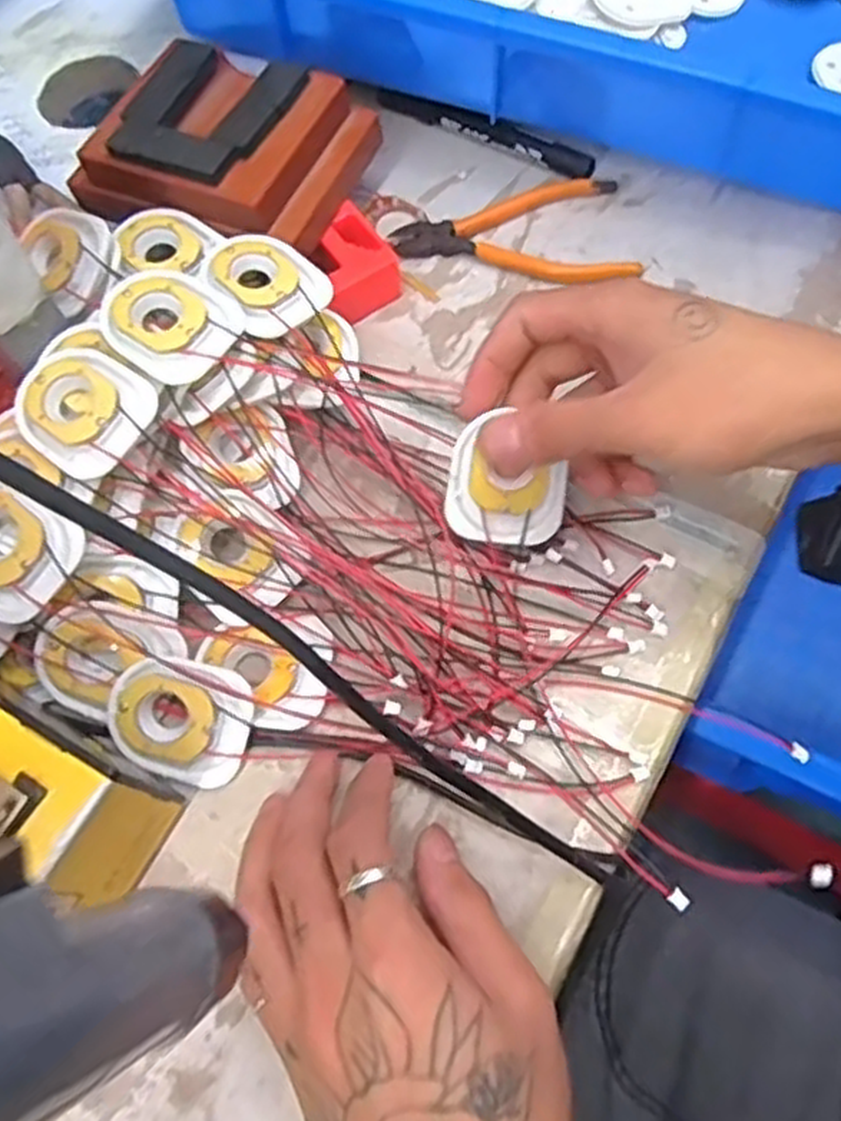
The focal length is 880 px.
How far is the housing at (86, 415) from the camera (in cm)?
37.2
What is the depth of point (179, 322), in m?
0.380
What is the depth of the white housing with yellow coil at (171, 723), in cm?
35.9
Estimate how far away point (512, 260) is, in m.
0.471
